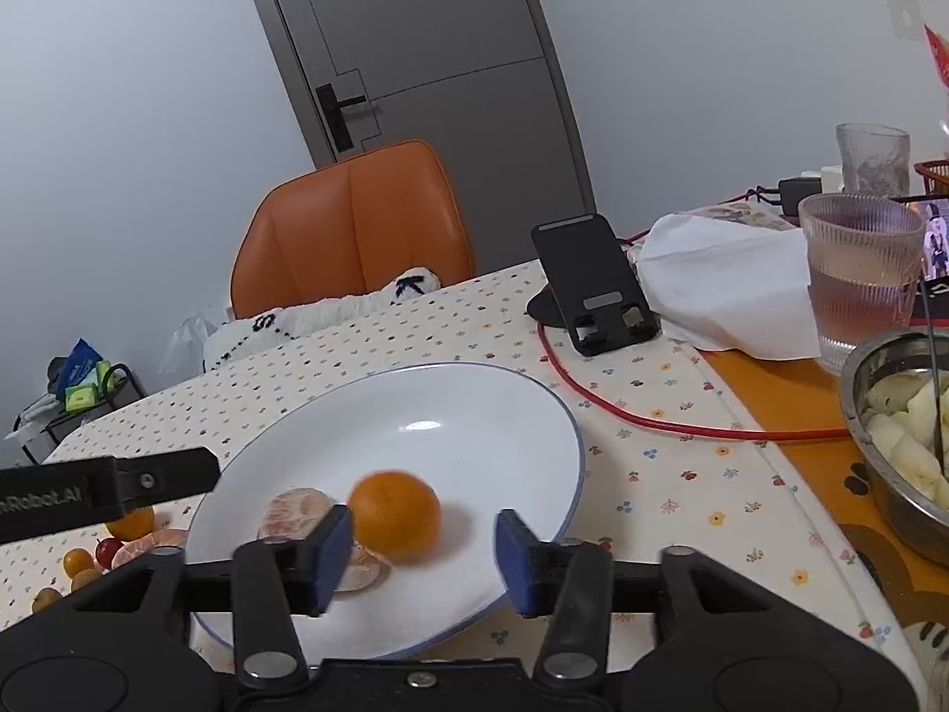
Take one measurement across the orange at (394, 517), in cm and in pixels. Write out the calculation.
Actual size ≈ 4.2 cm
Endpoints: (394, 471), (394, 561)
Apparent size = 561 - 471 = 90 px
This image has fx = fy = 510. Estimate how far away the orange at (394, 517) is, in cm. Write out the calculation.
Depth = focal length * actual size / apparent size = 510 * 4.2 / 90 = 23.8 cm
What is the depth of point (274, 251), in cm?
86.7
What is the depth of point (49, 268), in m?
1.574
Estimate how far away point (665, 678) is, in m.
0.050
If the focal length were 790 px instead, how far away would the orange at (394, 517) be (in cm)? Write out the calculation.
Depth = focal length * actual size / apparent size = 790 * 4.2 / 90 = 36.9 cm
